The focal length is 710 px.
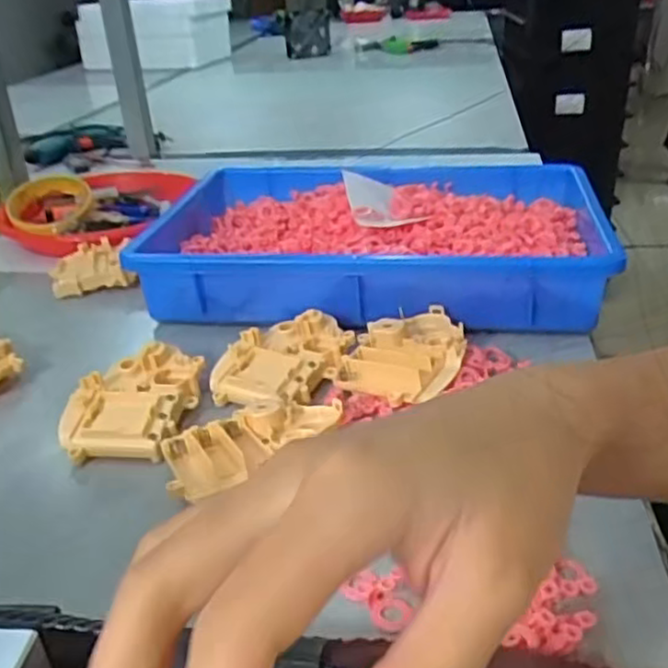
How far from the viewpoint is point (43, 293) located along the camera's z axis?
659 mm

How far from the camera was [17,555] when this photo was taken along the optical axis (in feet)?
1.174

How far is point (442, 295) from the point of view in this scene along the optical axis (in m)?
0.506

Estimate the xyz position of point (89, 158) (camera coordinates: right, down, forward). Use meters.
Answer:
(-0.381, -0.273, 1.103)

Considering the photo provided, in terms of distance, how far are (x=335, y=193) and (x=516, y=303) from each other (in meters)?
0.242

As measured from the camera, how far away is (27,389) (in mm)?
497

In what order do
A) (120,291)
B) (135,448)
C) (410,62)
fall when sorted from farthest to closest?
1. (410,62)
2. (120,291)
3. (135,448)

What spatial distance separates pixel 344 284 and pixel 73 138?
78.4 centimetres

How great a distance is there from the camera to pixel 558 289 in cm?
48.9

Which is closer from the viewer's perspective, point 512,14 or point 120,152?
point 120,152

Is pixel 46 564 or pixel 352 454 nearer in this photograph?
pixel 352 454

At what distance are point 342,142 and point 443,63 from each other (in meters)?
0.428

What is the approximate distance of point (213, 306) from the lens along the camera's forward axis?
0.547 m

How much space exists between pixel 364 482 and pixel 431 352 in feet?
1.046

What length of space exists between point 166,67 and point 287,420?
1.924m

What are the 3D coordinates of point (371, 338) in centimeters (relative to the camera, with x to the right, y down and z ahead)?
(2.5, 0.3, 48.0)

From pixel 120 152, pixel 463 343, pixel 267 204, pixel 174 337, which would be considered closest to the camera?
pixel 463 343

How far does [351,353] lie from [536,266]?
14.0 cm

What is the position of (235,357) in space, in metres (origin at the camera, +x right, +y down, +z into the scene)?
(-0.066, 0.016, 0.473)

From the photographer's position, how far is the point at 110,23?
0.962 meters

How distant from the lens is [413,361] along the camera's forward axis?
45.7cm

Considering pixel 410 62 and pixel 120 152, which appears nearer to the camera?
pixel 120 152

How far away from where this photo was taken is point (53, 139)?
1.116 m
